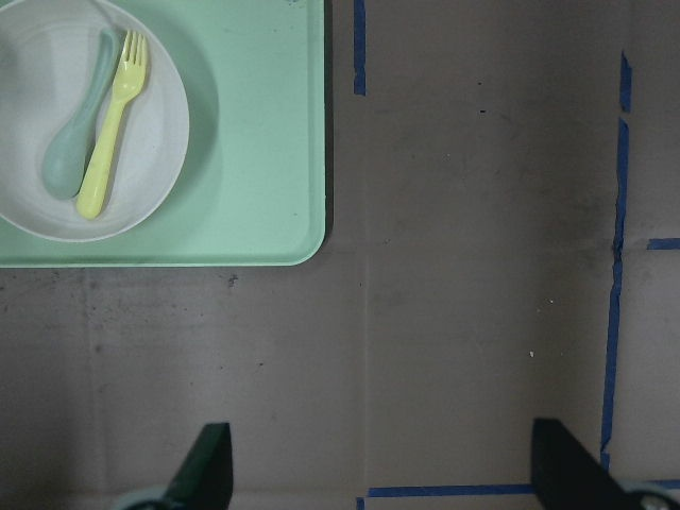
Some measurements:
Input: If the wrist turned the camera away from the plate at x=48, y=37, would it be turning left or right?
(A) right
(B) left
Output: (A) right
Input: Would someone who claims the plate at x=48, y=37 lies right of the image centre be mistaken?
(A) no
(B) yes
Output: (B) yes
